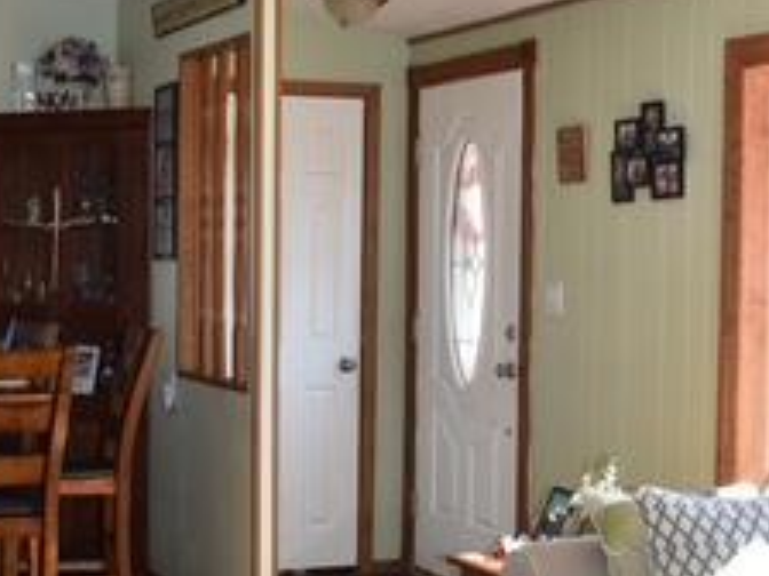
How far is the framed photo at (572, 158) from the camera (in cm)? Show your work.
Opposite edges: (572, 123), (572, 187)
Real size ≈ 21.6 cm
Size in pixels = 187 − 123 = 64 px
Focal length ≈ 1760 px
Distance from the camera = focal length × real size ÷ size in pixels = 1760 × 21.6 ÷ 64 = 594.0 cm
